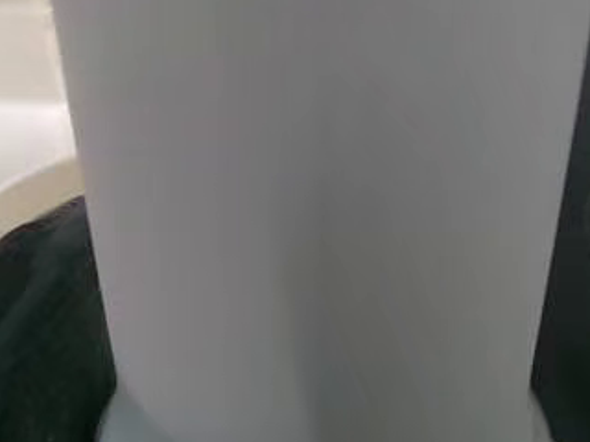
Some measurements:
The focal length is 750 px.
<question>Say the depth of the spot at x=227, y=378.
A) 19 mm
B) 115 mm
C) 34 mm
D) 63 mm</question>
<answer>D</answer>
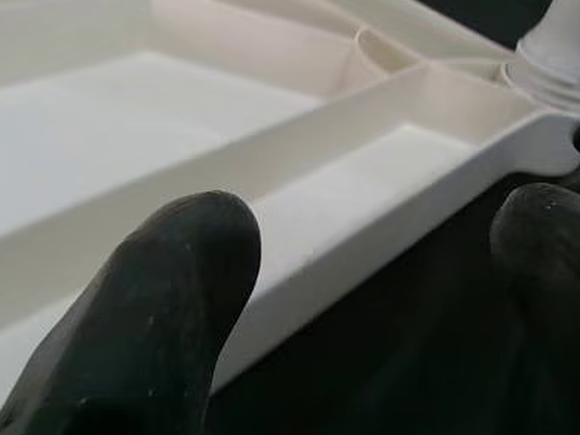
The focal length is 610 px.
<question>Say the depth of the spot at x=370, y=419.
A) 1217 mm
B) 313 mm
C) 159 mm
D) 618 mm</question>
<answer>C</answer>
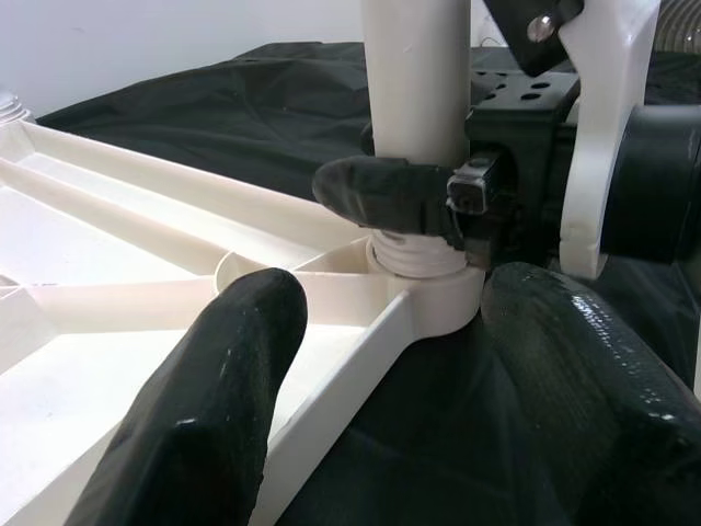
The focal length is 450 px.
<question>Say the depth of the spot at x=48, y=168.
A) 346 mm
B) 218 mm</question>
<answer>A</answer>
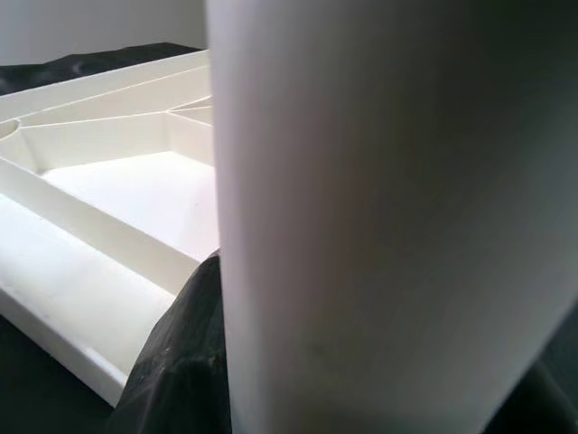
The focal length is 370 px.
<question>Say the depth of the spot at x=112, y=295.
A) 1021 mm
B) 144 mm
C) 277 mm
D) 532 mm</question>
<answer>B</answer>
